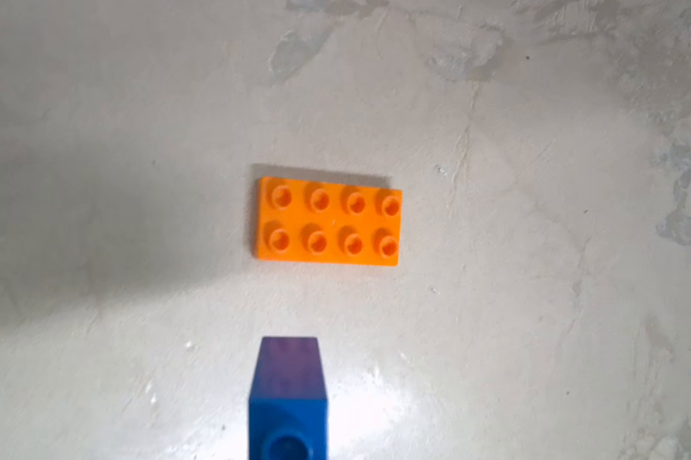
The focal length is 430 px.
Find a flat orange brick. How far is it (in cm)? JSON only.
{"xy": [329, 222], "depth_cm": 17.7}
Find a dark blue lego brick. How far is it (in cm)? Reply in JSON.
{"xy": [288, 440], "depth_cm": 8.8}
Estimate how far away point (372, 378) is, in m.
0.194
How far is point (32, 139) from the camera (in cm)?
15.3
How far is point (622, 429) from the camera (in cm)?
24.1
